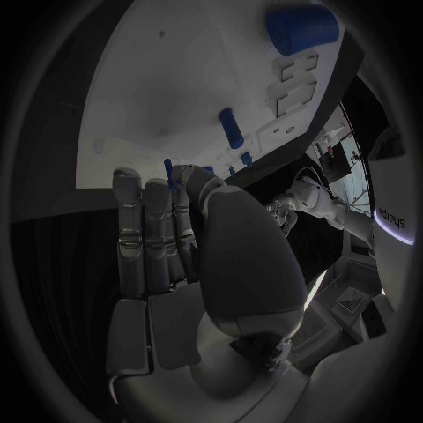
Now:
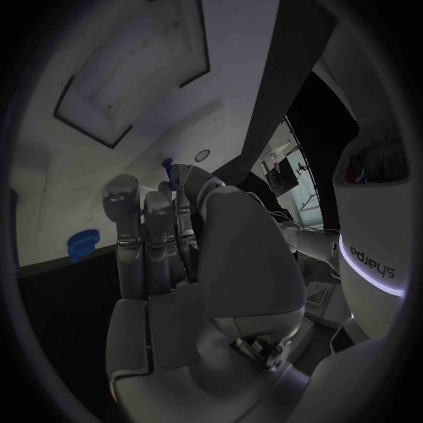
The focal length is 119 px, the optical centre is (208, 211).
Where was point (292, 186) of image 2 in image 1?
[344, 174]
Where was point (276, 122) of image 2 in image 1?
[330, 113]
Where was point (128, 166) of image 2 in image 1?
[262, 128]
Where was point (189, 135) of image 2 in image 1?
[290, 119]
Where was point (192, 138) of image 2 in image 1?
[290, 121]
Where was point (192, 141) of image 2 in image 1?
[290, 122]
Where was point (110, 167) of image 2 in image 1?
[256, 126]
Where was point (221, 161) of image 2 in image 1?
[295, 136]
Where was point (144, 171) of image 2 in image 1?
[266, 133]
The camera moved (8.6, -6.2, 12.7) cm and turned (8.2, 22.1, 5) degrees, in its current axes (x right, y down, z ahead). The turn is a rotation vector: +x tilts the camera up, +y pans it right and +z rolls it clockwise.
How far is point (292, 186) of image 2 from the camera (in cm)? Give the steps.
Match in image 1: (344, 174)
Lens distortion: too large to triangulate
Estimated depth ≈ 137.9 cm
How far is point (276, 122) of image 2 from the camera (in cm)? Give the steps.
Match in image 1: (330, 113)
Lens distortion: too large to triangulate
Estimated depth ≈ 19.1 cm
